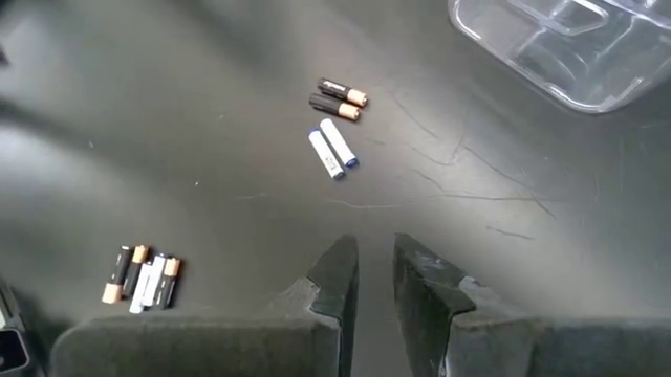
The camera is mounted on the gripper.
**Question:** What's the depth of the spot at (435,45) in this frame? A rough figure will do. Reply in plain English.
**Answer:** From the lens, the spot at (435,45) is about 27 centimetres away.

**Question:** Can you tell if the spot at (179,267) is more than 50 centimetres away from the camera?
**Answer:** No.

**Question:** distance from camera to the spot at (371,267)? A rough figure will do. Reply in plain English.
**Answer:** The camera is separated from the spot at (371,267) by 25 centimetres.

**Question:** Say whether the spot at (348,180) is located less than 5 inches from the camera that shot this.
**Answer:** No.

